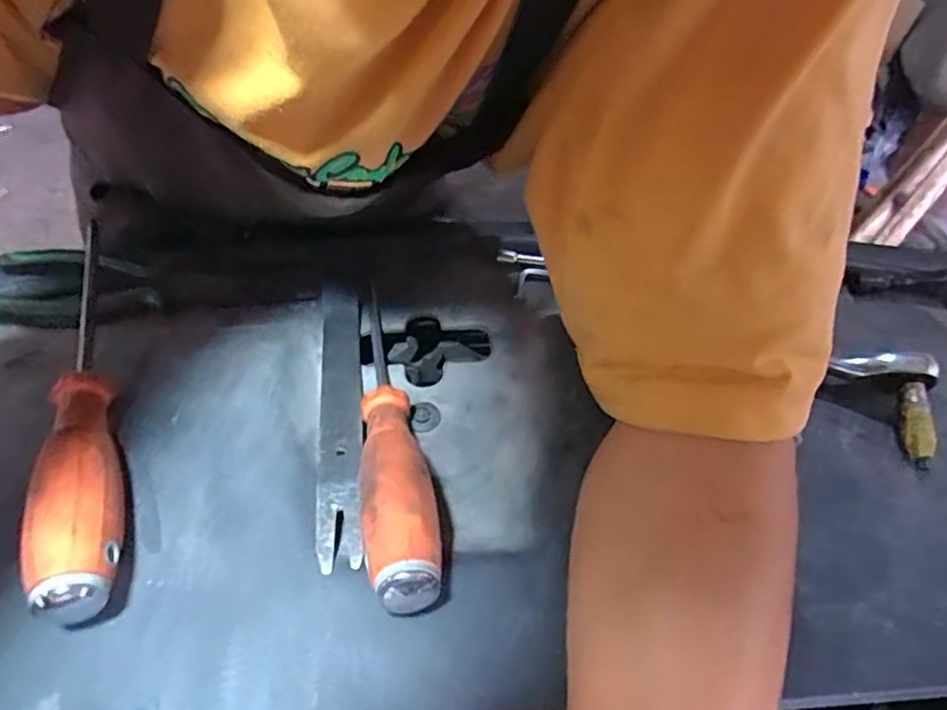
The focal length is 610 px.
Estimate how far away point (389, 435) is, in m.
0.297
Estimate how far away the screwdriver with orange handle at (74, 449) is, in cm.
30.2
